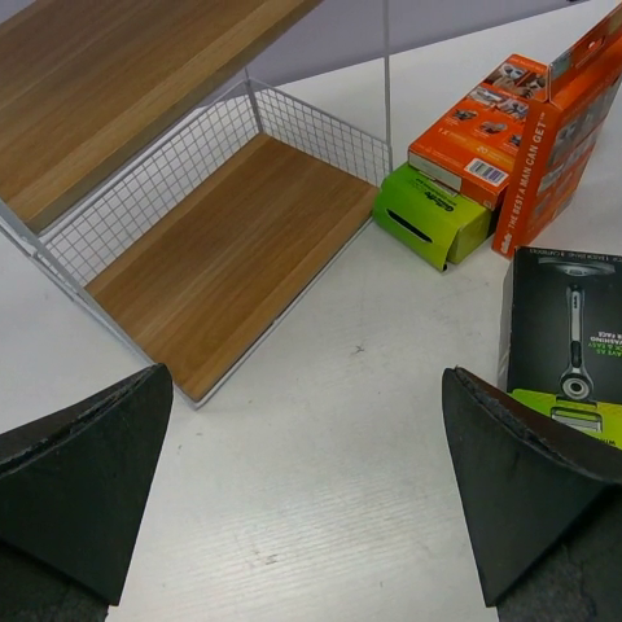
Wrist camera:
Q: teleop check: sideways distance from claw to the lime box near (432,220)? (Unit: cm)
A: Close to 9.8 centimeters to the right.
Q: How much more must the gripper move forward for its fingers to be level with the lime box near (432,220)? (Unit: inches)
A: That'd be 11.1 inches.
